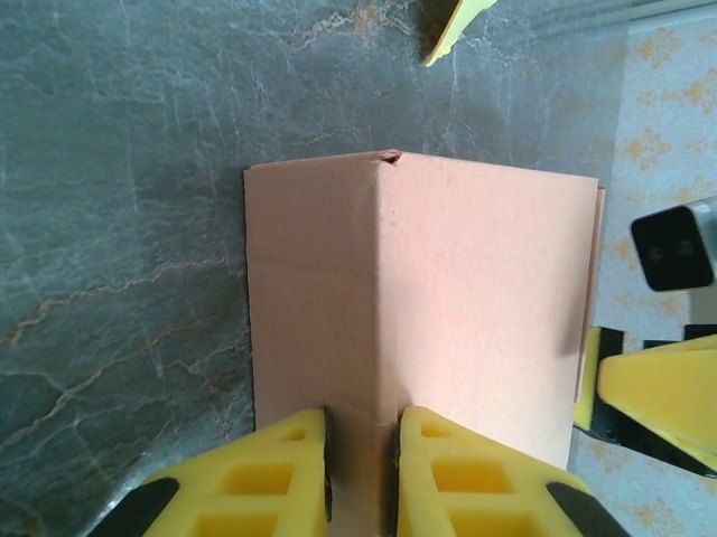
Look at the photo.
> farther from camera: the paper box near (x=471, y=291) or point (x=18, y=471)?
paper box near (x=471, y=291)
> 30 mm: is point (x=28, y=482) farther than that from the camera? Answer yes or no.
yes
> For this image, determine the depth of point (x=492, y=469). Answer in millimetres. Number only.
70
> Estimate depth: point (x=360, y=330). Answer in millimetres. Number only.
82
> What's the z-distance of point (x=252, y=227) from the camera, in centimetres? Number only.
10.0
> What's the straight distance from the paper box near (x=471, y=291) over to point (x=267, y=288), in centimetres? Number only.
4.9
